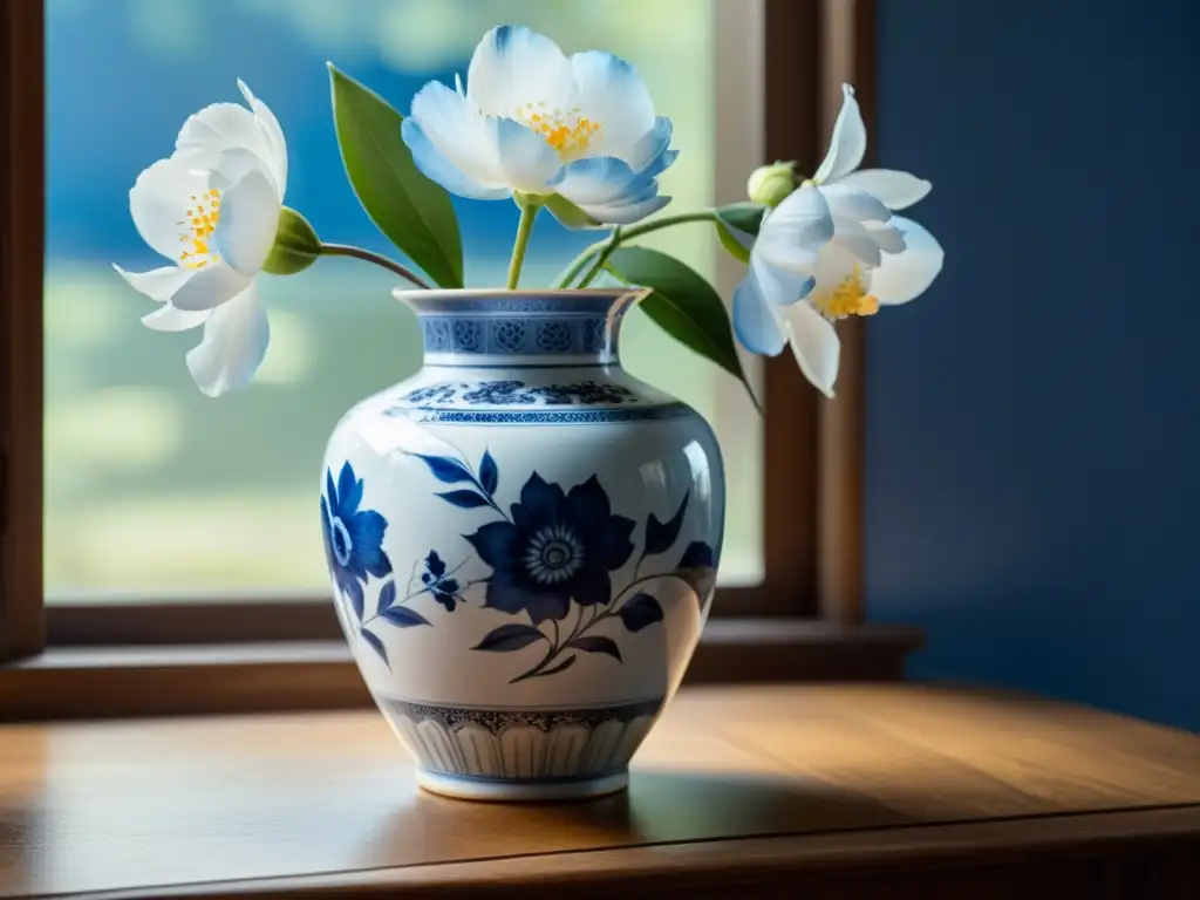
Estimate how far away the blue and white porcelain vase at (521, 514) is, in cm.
103.9
